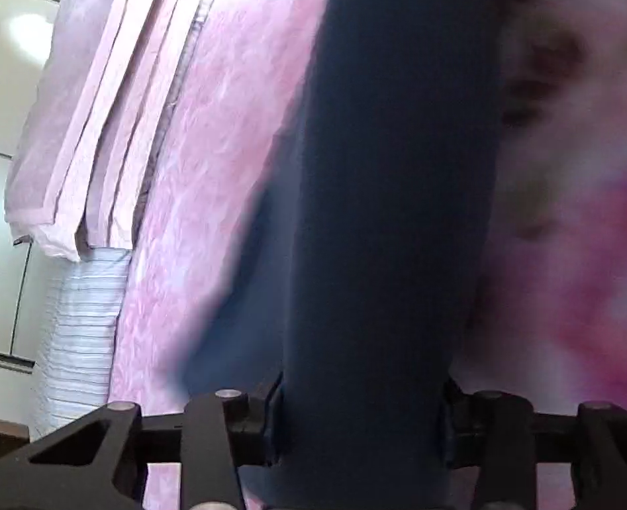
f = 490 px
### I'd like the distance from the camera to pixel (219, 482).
7.0 cm

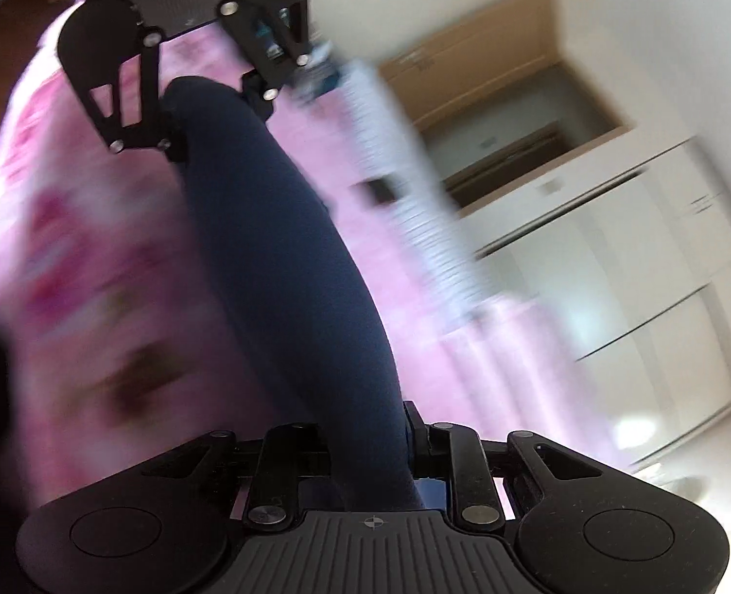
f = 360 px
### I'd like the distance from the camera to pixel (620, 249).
179.9 cm

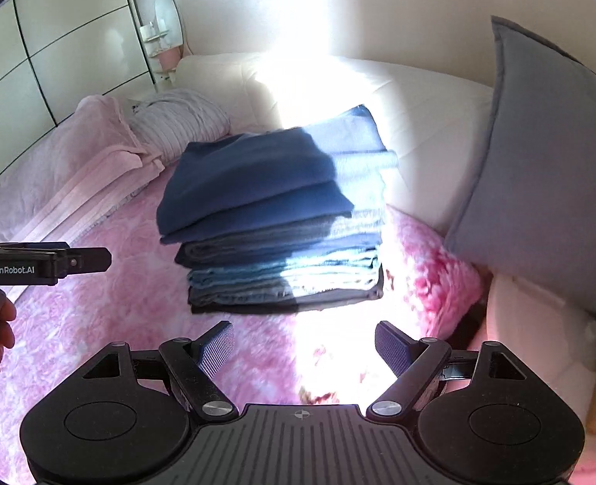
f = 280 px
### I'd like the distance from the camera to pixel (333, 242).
40.8 cm

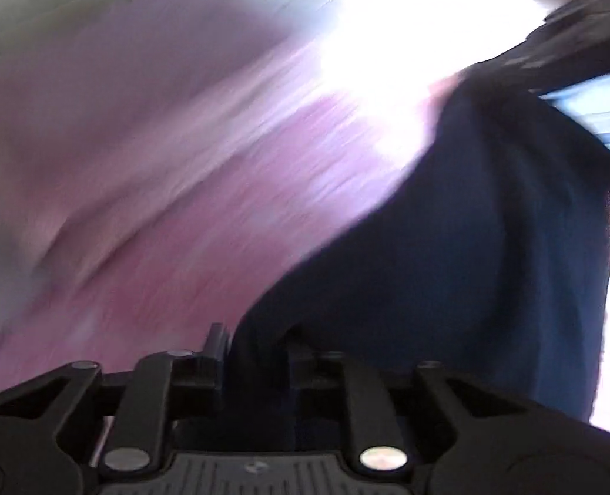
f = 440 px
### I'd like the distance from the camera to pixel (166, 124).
68.5 cm

